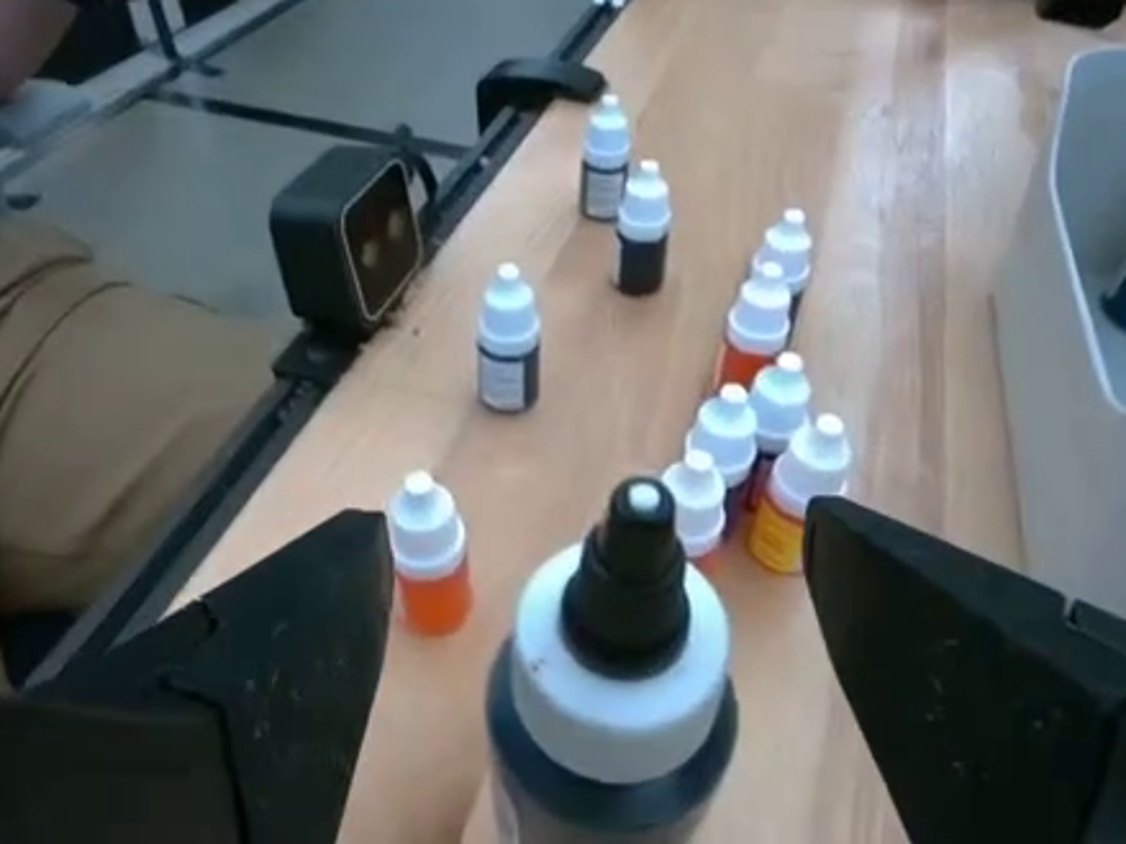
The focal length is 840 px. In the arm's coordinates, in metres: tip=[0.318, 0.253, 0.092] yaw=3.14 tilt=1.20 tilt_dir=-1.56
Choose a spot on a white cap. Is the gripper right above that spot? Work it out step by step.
White cap: at (424, 522)
Where the gripper would land: (596, 819)
Offset right in the image ≈ -0.034 m
Offset up in the image ≈ 0.045 m
Image right, in the arm's axes = (cos(yaw), sin(yaw)) = (cos(3.14), sin(3.14)) = (-1.000, 0.002)
Image up, in the arm's axes = (-sin(yaw), cos(yaw)) = (-0.002, -1.000)
Move = offset right × image right + offset up × image up = -0.034 × (-1.000, 0.002) + 0.045 × (-0.002, -1.000) = (0.034, -0.045) m
Target = tip + move = (0.318, 0.253) + (0.034, -0.045) = (0.352, 0.208) m
Distance to move = √(0.034² + (-0.045)²) = 0.056 m
Lined up (within 0.02 m)? 0.056 ≥ 0.02, so no
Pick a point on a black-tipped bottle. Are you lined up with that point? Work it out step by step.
Black-tipped bottle: at (611, 719)
Where the gripper would land: (596, 819)
Offset right in the image ≈ 0.000 m
Offset up in the image ≈ -0.024 m, ignoring height (the point only appears above the landing spot because of the viewpoint)
Image right, in the arm's axes = (cos(yaw), sin(yaw)) = (cos(3.14), sin(3.14)) = (-1.000, 0.002)
Image up, in the arm's axes = (-sin(yaw), cos(yaw)) = (-0.002, -1.000)
Move = offset right × image right + offset up × image up = 0.000 × (-1.000, 0.002) + (-0.024) × (-0.002, -1.000) = (0.000, 0.024) m
Target = tip + move = (0.318, 0.253) + (0.000, 0.024) = (0.318, 0.277) m
Distance to move = √(0.000² + 0.024²) = 0.024 m
Lined up (within 0.02 m)? 0.024 ≥ 0.02, so no
